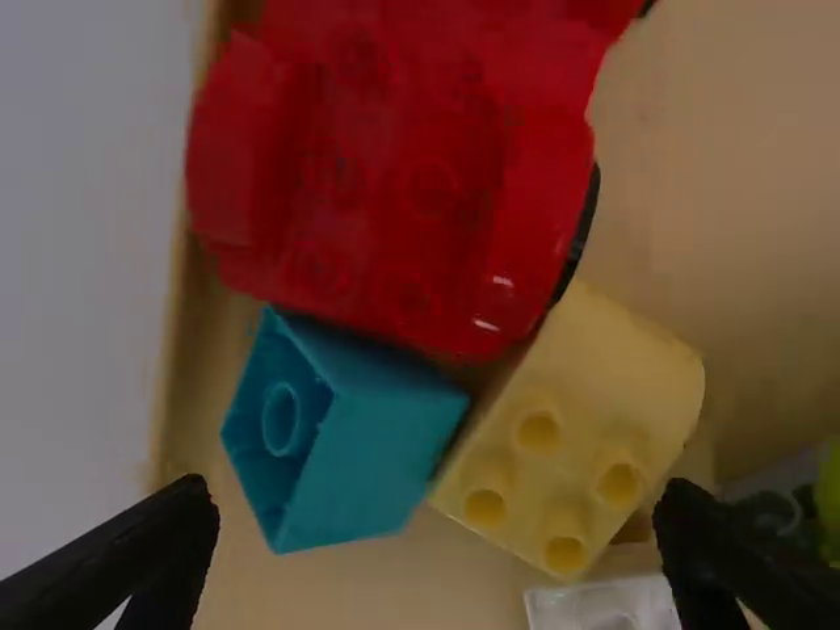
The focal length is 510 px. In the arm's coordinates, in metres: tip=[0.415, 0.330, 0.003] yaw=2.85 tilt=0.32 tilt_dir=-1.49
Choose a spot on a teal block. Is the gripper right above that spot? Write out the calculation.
Teal block: pixel (348, 435)
Spot straight below the gripper: (435, 500)
Gap right in the image ≈ -0.012 m
Gap up in the image ≈ 0.017 m
Image right, in the arm's axes = (cos(yaw), sin(yaw)) = (cos(2.85), sin(2.85)) = (-0.958, 0.287)
Image up, in the arm's axes = (-sin(yaw), cos(yaw)) = (-0.287, -0.958)
Move = gap right × image right + gap up × image up = -0.012 × (-0.958, 0.287) + 0.017 × (-0.287, -0.958) = (0.007, -0.020) m
Target = tip + move = (0.415, 0.330) + (0.007, -0.020) = (0.422, 0.310) m
Length of the move = √(0.007² + (-0.020)²) = 0.021 m
Lined up (within 0.02 m)? 0.021 ≥ 0.02, so no
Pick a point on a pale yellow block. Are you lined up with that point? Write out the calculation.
Pale yellow block: pixel (579, 435)
Spot straight below the gripper: (435, 500)
Gap right in the image ≈ 0.026 m
Gap up in the image ≈ 0.014 m
Image right, in the arm's axes = (cos(yaw), sin(yaw)) = (cos(2.85), sin(2.85)) = (-0.958, 0.287)
Image up, in the arm's axes = (-sin(yaw), cos(yaw)) = (-0.287, -0.958)
Move = gap right × image right + gap up × image up = 0.026 × (-0.958, 0.287) + 0.014 × (-0.287, -0.958) = (-0.029, -0.006) m
Target = tip + move = (0.415, 0.330) + (-0.029, -0.006) = (0.386, 0.324) m
Length of the move = √((-0.029)² + (-0.006)²) = 0.030 m
Lined up (within 0.02 m)? 0.030 ≥ 0.02, so no
